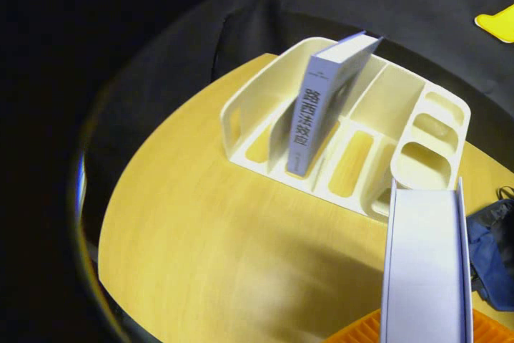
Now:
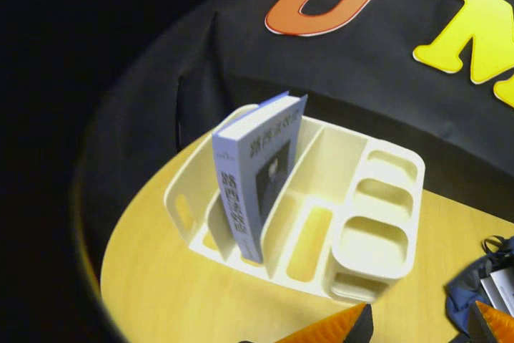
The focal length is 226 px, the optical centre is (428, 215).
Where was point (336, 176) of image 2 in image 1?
[386, 108]
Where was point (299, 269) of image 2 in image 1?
[339, 185]
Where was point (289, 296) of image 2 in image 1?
[328, 209]
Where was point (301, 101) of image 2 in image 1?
[378, 41]
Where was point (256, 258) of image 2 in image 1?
[300, 172]
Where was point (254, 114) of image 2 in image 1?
[343, 45]
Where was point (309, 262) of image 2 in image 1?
[349, 180]
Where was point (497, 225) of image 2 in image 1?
[512, 180]
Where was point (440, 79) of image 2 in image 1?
[494, 44]
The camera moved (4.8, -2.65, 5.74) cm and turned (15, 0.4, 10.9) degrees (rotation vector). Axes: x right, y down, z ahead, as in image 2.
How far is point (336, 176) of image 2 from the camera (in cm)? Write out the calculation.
Same point in image 1: (386, 108)
Lens distortion: too large to triangulate
Depth by eye ≈ 37.0 cm
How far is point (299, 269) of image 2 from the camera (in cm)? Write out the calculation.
Same point in image 1: (339, 185)
Lens distortion: too large to triangulate
Depth by eye ≈ 29.8 cm
